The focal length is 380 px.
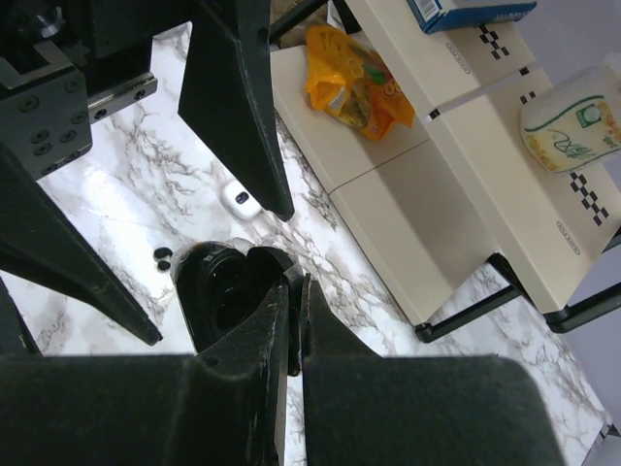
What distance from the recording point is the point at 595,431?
0.684m

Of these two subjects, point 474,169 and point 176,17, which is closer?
point 176,17

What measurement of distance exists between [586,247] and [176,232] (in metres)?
0.481

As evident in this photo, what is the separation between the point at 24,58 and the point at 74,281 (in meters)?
0.071

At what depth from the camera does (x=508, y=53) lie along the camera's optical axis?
0.481 m

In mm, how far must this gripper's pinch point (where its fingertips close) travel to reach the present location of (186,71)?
103

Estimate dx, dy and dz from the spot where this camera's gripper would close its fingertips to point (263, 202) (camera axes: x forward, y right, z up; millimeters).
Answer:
(36, -18, 35)

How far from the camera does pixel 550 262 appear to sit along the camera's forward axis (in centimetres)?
38.8

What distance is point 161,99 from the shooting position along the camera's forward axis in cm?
50.4

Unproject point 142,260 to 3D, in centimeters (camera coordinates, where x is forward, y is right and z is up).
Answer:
(43.8, -19.7, -3.0)

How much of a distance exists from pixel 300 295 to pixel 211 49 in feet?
0.322

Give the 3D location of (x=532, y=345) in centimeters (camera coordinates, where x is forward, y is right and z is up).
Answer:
(67.7, 39.3, -19.7)

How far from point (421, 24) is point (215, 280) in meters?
0.395

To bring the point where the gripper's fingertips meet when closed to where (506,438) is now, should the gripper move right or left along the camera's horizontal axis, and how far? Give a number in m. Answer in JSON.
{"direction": "right", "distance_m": 0.021}

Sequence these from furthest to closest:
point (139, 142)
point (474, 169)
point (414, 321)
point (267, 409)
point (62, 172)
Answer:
point (414, 321)
point (139, 142)
point (62, 172)
point (474, 169)
point (267, 409)

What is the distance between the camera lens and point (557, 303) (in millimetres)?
372

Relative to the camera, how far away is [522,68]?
49.0cm

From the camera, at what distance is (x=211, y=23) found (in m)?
0.136

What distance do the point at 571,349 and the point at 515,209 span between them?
0.499m

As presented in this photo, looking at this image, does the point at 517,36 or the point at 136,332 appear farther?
the point at 517,36

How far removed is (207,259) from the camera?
13.3cm

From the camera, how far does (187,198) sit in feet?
1.582

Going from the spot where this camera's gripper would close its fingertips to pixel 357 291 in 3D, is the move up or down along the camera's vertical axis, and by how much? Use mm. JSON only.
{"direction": "down", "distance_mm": 62}

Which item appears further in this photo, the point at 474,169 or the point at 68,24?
the point at 474,169

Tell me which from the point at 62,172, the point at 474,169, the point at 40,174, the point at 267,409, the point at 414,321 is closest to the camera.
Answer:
the point at 267,409

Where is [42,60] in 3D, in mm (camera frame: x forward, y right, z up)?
(117, -84, 54)

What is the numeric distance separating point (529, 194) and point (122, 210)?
1.510ft
